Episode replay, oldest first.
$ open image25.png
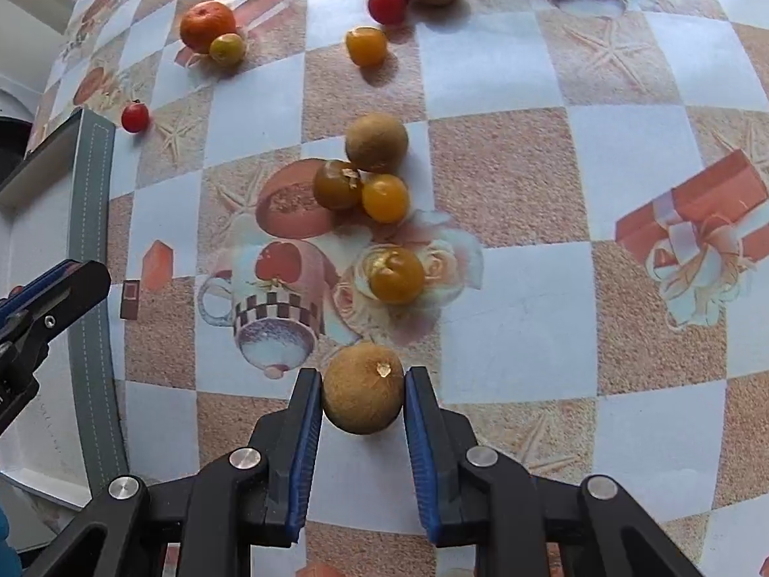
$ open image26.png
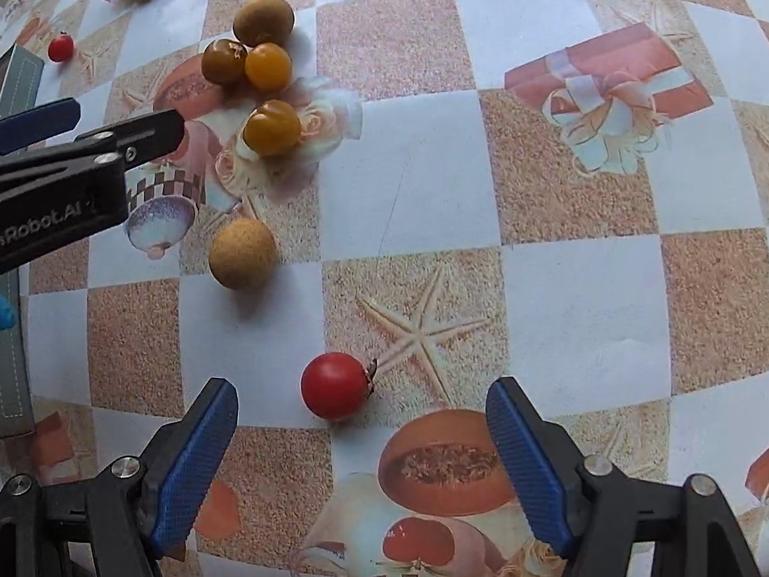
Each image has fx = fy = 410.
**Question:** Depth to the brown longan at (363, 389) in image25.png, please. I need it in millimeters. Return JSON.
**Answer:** {"estimate_mm": 106}

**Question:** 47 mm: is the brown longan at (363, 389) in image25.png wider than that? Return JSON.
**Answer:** {"estimate": false}

